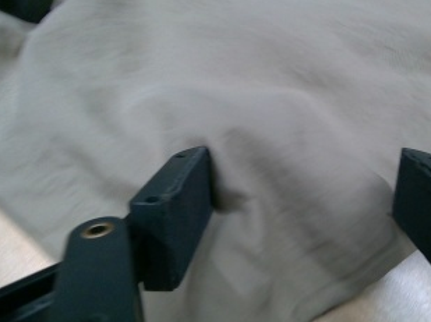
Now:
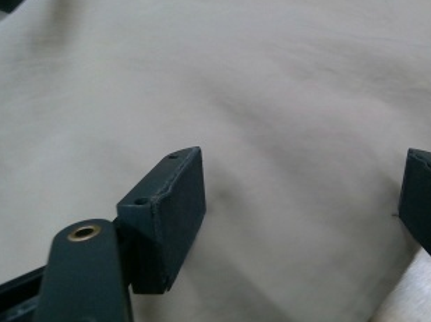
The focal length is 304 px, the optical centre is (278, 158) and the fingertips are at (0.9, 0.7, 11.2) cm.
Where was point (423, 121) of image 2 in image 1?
out of view
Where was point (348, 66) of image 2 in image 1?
[404, 45]
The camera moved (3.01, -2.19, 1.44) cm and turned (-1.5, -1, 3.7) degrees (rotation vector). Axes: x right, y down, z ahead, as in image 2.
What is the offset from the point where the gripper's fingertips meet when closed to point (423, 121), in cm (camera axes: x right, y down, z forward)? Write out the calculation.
In image 1: out of view, so can't triangulate
Depth by eye: about 12.9 cm
Right of the camera = (x - centre x) * depth / focal length = (423 - 278) * 12.9 / 304 = 6.2 cm
Down from the camera = (y - centre y) * depth / focal length = (121 - 158) * 12.9 / 304 = -1.6 cm
From the fingertips = (right, down, depth) - fingertips = (6.2, -1.6, 12.9) - (0.9, 0.7, 11.2) = (5.3, -2.3, 1.7) cm
Between the fingers? no
